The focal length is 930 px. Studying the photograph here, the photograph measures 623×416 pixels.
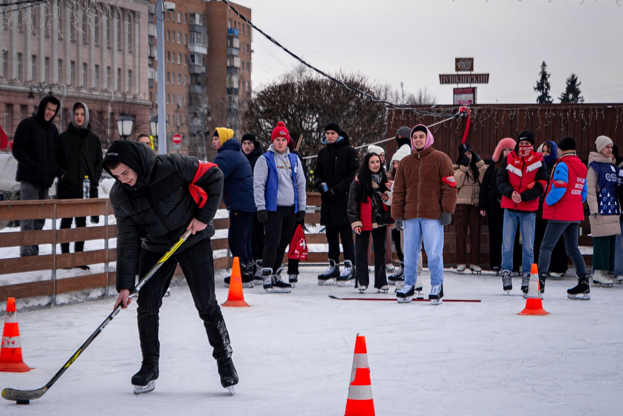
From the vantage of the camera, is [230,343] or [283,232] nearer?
[230,343]

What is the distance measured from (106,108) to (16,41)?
9880mm

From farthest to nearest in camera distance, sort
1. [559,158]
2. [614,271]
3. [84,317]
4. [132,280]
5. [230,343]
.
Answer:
1. [614,271]
2. [559,158]
3. [84,317]
4. [230,343]
5. [132,280]

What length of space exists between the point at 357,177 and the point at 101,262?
3.33 meters

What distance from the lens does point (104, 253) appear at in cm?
1130

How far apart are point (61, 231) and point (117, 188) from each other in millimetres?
4946

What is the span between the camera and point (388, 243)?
1366 centimetres

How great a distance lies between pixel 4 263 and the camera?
9.64 meters

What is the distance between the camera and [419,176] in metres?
10.6

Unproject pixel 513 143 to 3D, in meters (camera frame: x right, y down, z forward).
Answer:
(2.63, -0.84, 12.19)

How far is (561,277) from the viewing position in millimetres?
13986

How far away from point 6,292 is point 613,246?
8603 mm

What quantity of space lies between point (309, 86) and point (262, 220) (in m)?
29.5

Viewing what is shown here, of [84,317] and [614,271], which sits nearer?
[84,317]

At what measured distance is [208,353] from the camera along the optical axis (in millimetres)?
7499

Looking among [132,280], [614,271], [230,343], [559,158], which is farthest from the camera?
[614,271]

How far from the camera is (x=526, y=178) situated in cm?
1138

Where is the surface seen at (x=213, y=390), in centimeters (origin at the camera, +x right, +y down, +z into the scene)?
(-65, 121, 611)

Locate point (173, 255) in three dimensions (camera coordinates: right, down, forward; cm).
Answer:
(-91, 31, 605)

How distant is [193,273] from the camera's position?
6.13 m

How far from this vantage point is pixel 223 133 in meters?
12.0

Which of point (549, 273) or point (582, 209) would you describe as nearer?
point (582, 209)

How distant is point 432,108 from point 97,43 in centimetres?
5207
